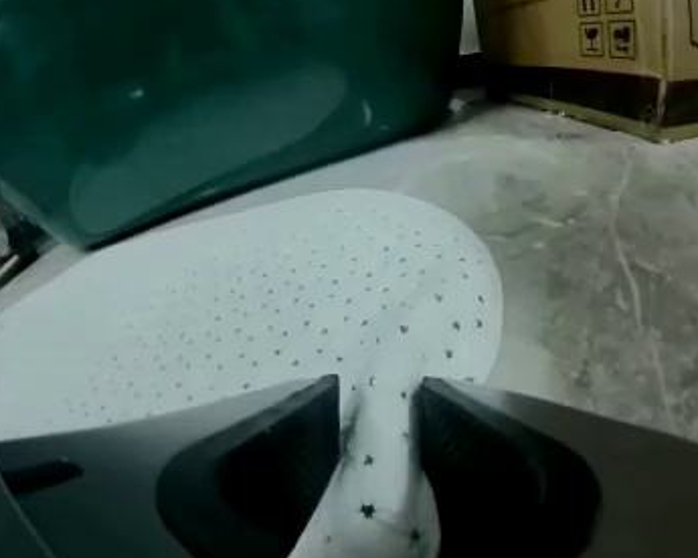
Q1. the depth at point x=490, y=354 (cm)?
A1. 13.3 centimeters

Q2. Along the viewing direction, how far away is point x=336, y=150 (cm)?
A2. 41.9 centimeters

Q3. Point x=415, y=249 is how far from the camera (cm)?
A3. 18.3 centimeters

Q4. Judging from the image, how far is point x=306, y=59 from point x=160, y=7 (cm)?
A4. 19.2 centimeters

